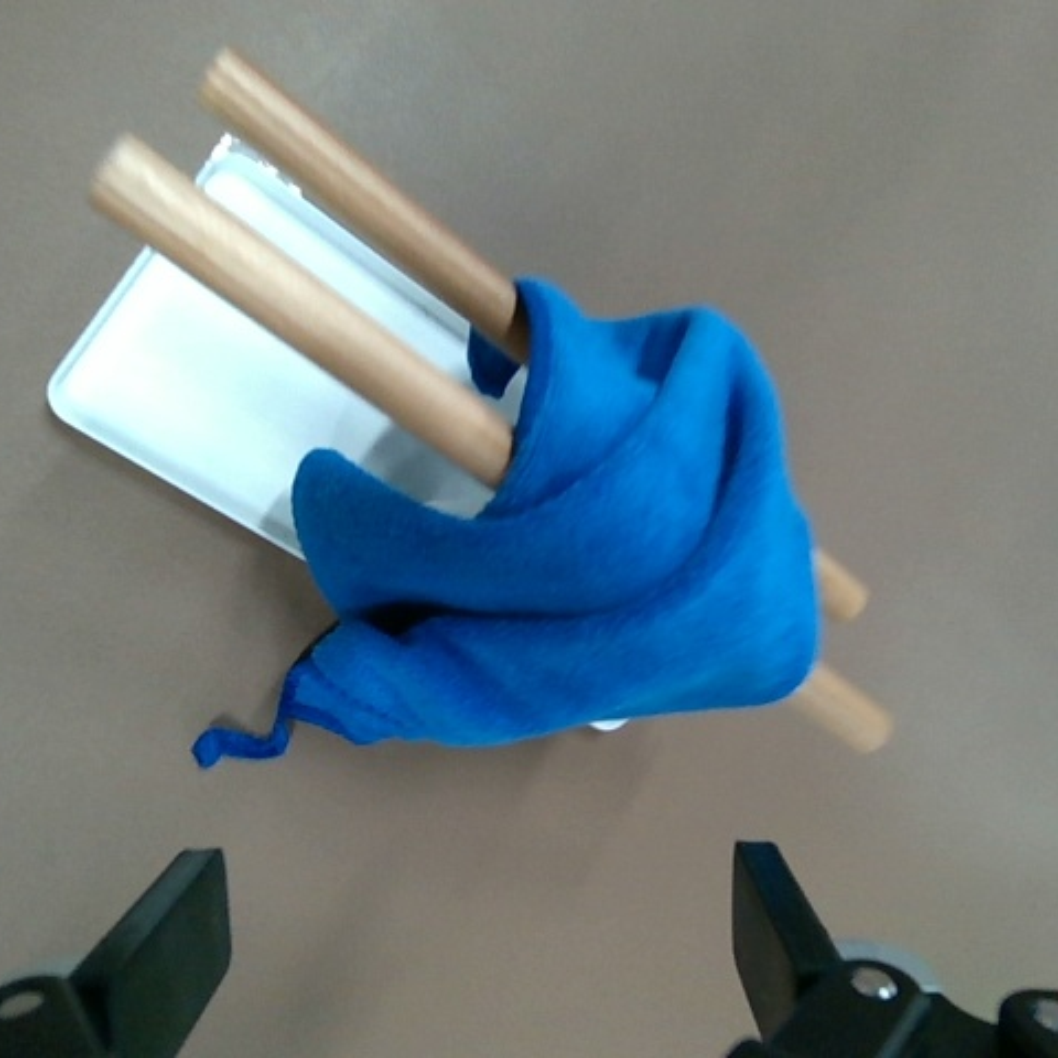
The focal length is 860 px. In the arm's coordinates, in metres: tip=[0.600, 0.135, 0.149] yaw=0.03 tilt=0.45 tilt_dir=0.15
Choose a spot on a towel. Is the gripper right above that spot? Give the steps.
Towel: at (631, 578)
Where the gripper would land: (352, 732)
Offset right in the image: about 0.044 m
Offset up in the image: about 0.052 m
Image right, in the arm's axes = (cos(yaw), sin(yaw)) = (cos(0.03), sin(0.03)) = (1.000, 0.030)
Image up, in the arm's axes = (-sin(yaw), cos(yaw)) = (-0.030, 1.000)
Move = offset right * image right + offset up * image up = 0.044 * (1.000, 0.030) + 0.052 * (-0.030, 1.000) = (0.042, 0.053) m
Target = tip + move = (0.600, 0.135) + (0.042, 0.053) = (0.642, 0.188) m
Length of the move = sqrt(0.042^2 + 0.053^2) = 0.068 m
Lined up (within 0.02 m)? 0.068 >= 0.02, so no
